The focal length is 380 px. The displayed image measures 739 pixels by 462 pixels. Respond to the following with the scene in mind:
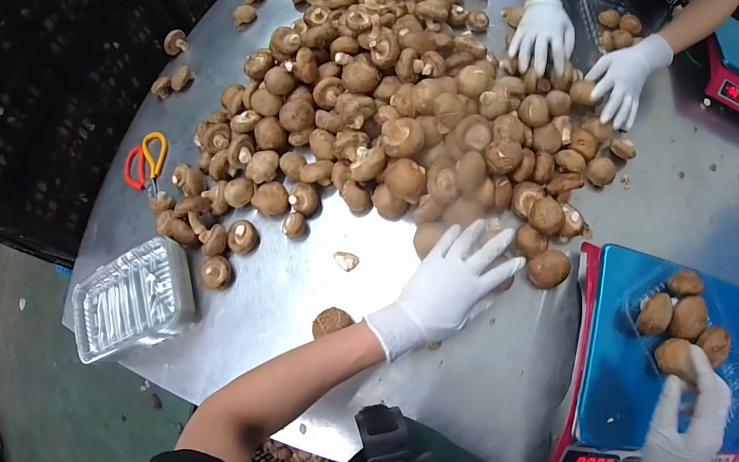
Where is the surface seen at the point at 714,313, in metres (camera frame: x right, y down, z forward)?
(0.383, 0.081, 0.289)

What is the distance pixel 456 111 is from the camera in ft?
1.440

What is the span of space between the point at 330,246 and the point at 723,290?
0.499 meters

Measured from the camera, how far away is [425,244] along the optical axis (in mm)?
475

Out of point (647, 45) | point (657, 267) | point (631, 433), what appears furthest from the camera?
point (647, 45)

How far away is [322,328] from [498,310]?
221 mm

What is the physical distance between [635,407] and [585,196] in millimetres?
310

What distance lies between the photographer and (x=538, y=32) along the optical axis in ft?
1.609

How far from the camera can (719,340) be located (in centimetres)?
25.7

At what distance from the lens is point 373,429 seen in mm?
245

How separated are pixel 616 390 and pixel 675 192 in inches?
14.58

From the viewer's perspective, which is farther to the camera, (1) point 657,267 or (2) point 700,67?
(2) point 700,67

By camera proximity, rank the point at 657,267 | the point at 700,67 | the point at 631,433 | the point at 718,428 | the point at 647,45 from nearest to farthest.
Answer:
the point at 718,428 < the point at 631,433 < the point at 657,267 < the point at 647,45 < the point at 700,67

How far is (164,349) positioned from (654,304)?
0.633 m

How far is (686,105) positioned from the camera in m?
0.510

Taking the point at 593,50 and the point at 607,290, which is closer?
the point at 607,290

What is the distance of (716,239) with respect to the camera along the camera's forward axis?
0.425 m

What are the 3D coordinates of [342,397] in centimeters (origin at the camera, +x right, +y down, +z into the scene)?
(-4.0, 20.4, 44.2)

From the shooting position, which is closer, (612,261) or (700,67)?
(612,261)

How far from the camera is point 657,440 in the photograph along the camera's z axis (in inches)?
8.00

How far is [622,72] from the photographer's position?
46.4 centimetres

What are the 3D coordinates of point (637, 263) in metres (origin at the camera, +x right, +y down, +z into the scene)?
(0.287, 0.028, 0.336)

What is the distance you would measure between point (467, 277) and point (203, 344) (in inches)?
14.76
